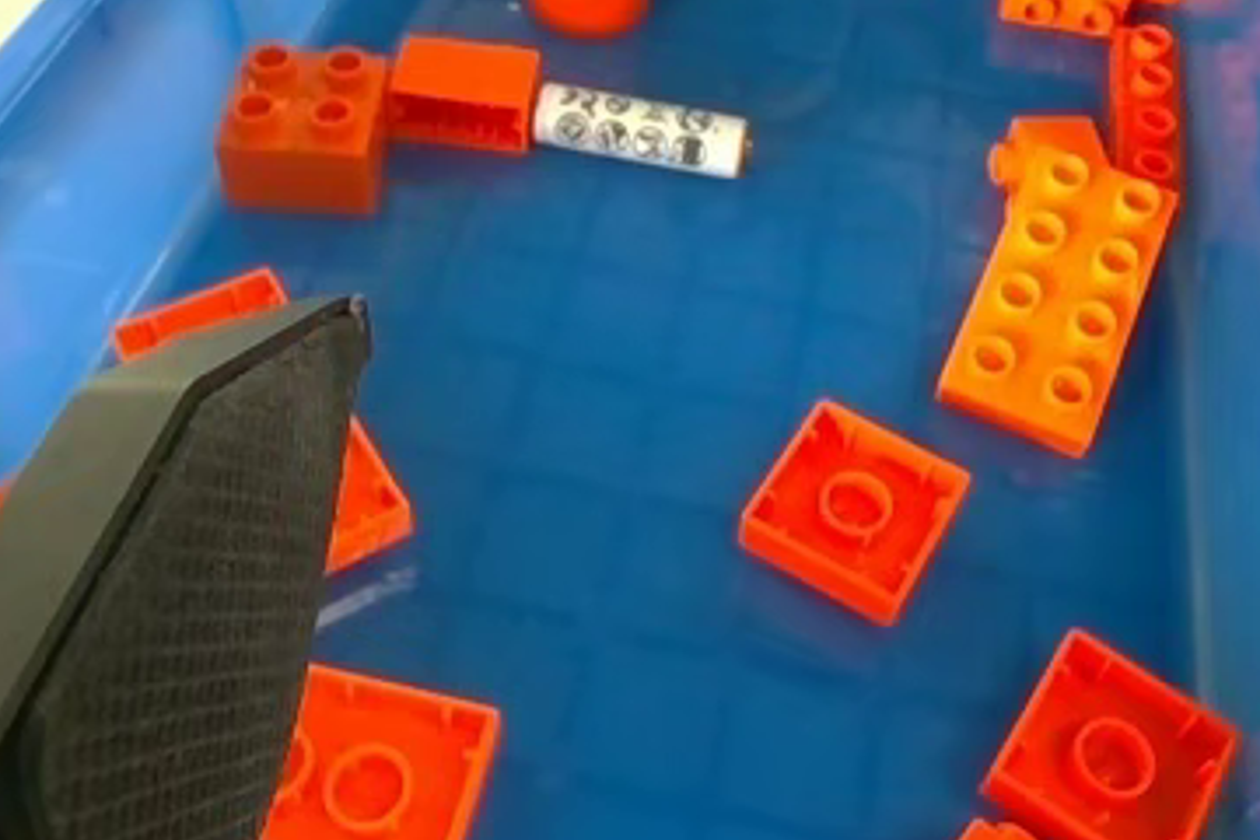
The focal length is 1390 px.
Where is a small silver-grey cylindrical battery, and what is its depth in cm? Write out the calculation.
Location: (589, 120)
Edges: (538, 111), (748, 151)
Apparent size = √((748 − 538)² + (151 − 111)²) = 214 px
Actual size ≈ 4.6 cm
Distance = focal length × actual size ÷ apparent size = 1390 × 4.6 ÷ 214 = 29.9 cm
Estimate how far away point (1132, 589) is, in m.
0.24
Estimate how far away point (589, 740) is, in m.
0.22
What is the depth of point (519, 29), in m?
0.33
